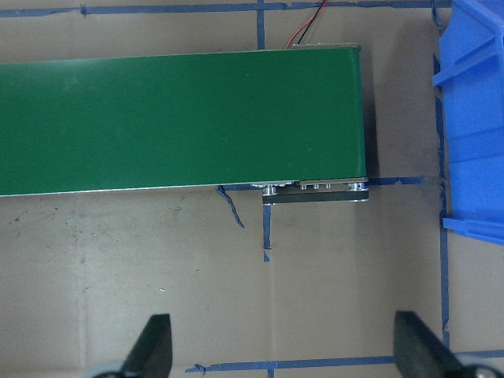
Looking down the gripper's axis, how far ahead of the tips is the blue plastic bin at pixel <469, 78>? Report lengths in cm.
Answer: 28.1
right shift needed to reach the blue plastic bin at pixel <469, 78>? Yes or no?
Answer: Yes
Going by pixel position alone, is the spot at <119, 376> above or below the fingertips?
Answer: Below
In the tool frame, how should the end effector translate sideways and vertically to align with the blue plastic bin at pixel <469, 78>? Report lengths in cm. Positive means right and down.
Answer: [23.7, -15.6]
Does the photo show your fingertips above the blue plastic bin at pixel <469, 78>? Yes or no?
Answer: No
